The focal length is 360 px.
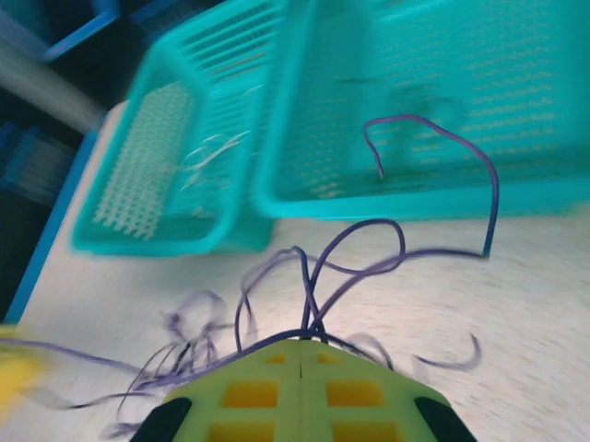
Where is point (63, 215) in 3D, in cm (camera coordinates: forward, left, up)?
(73.8, 48.1, 2.0)

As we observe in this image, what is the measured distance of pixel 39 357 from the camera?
18.3 cm

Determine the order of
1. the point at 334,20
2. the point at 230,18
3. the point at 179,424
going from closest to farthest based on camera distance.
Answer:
the point at 179,424 < the point at 334,20 < the point at 230,18

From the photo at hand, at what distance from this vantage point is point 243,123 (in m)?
0.512

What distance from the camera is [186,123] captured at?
21.95 inches

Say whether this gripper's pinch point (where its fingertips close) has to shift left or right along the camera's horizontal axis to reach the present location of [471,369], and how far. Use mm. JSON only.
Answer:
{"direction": "right", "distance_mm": 125}

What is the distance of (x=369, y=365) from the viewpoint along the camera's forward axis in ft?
0.246

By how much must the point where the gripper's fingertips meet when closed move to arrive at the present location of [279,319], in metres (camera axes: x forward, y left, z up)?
(0.265, 0.018, -0.060)

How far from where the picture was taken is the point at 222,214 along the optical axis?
0.992 ft

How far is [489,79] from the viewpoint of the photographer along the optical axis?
340mm

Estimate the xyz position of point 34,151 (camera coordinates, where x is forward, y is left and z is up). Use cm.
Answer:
(74.8, 54.9, 15.4)

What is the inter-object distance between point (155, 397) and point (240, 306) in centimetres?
14.3

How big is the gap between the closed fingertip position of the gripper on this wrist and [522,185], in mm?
164

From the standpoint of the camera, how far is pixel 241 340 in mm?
371

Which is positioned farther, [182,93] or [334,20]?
[182,93]

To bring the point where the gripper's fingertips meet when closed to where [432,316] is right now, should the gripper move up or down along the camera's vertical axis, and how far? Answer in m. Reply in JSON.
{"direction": "down", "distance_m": 0.038}

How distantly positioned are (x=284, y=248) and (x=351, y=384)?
32.1 cm

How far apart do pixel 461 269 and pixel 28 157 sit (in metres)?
0.839

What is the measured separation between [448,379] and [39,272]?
0.748 metres

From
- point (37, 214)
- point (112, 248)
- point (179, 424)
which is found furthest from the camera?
point (37, 214)

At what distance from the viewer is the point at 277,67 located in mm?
356

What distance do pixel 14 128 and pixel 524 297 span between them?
90.2 cm

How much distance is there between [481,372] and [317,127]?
248mm

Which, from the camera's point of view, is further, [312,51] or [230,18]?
[230,18]

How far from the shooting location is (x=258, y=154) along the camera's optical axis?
0.326 meters

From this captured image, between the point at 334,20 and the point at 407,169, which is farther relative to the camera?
the point at 334,20

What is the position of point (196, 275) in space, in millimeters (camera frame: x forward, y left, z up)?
(445, 123, -63)
